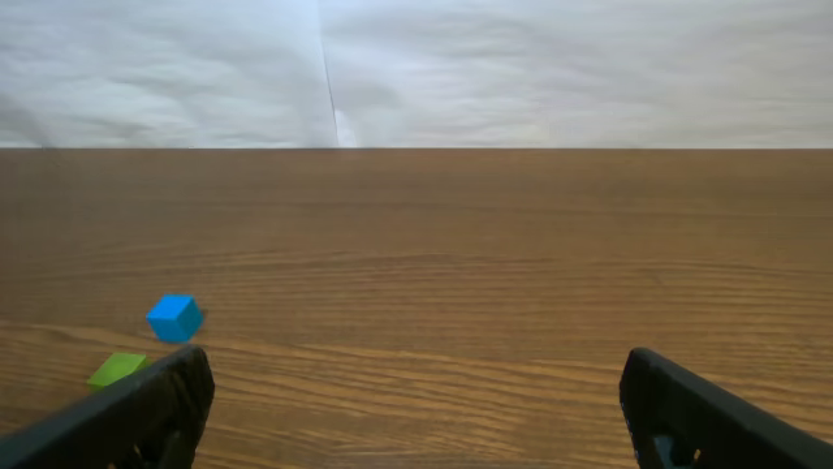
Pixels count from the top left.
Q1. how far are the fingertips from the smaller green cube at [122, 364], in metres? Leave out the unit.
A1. 0.280

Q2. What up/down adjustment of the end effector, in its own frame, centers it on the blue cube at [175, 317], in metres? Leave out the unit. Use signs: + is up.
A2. -0.137

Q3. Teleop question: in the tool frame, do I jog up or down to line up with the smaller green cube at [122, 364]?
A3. down

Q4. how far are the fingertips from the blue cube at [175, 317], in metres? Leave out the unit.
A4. 0.300

